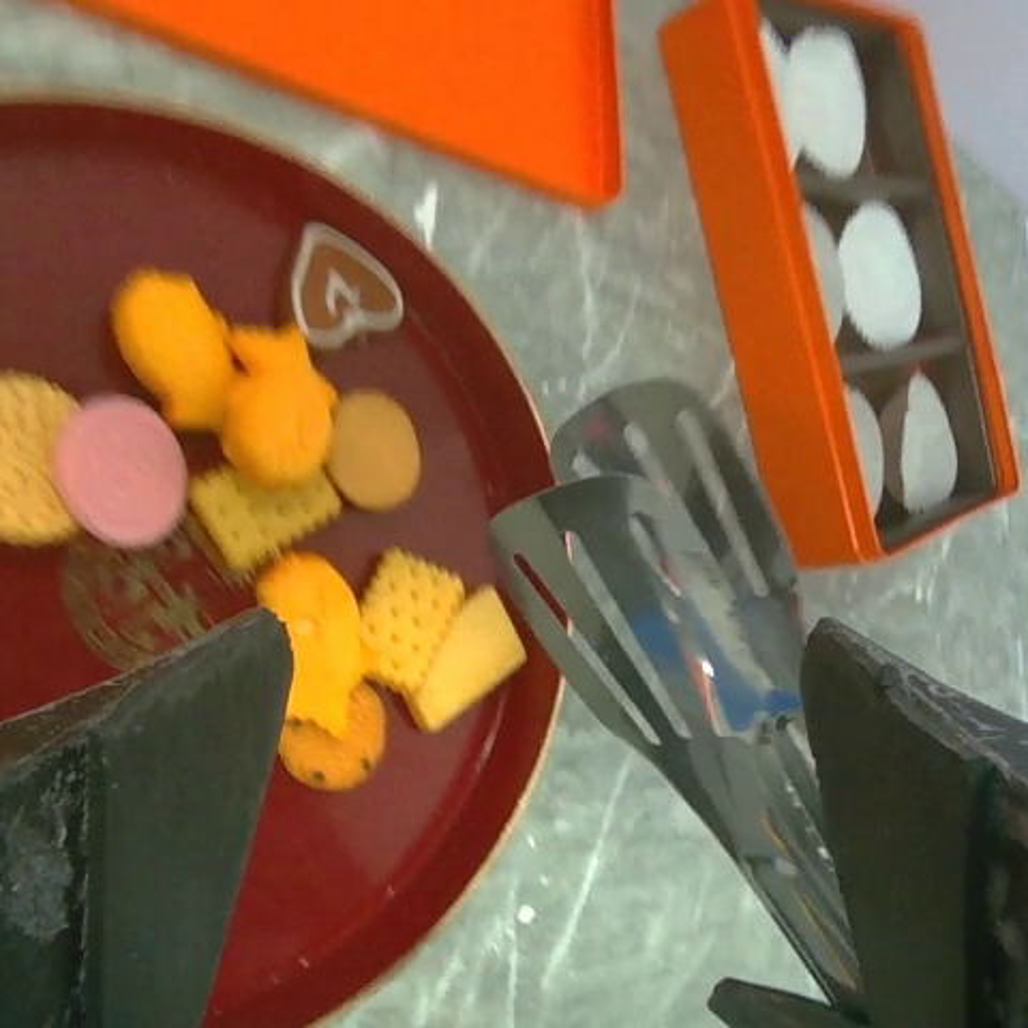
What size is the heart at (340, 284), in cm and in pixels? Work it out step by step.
True span: about 4.4 cm
Edges: (318, 222), (359, 335)
Span in the image = sqrt((359 - 318)^2 + (335 - 222)^2) = 120 px
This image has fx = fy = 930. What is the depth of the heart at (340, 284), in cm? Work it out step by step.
Depth = focal length * true span / span in the image = 930 * 4.4 / 120 = 34.1 cm
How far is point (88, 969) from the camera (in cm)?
8.9
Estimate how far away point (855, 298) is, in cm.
57.4
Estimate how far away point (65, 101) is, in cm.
27.9
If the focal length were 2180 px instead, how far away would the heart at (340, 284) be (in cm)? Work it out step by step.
Depth = focal length * true span / span in the image = 2180 * 4.4 / 120 = 79.9 cm
